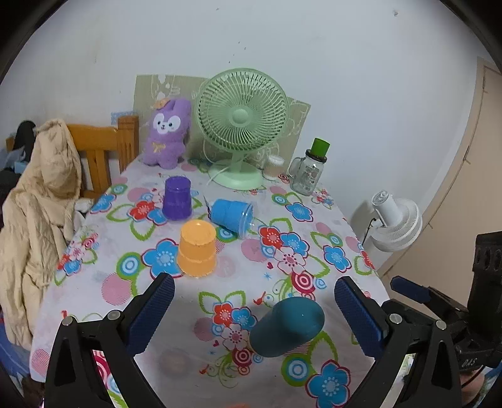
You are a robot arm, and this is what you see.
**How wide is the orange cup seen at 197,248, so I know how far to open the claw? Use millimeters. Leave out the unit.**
58

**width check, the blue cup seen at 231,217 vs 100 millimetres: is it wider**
No.

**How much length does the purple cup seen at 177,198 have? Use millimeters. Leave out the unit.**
94

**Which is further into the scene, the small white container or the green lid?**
small white container

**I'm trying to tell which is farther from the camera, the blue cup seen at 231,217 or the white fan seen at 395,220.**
white fan

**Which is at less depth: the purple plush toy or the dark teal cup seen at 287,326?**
dark teal cup

